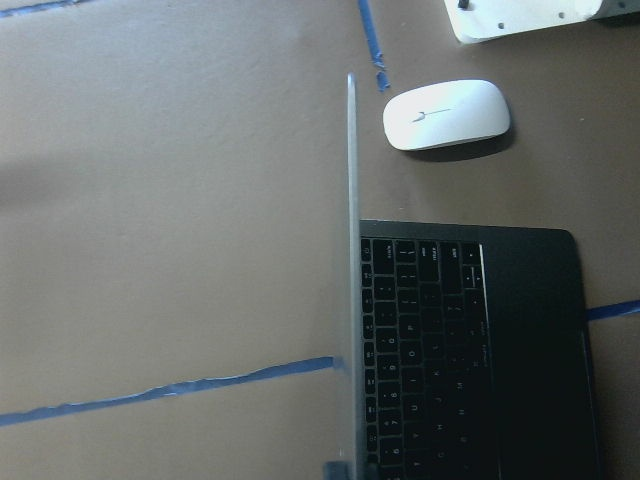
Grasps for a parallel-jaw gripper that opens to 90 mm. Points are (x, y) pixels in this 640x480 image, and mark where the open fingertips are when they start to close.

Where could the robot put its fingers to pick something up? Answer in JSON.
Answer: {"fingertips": [[436, 82], [454, 160]]}

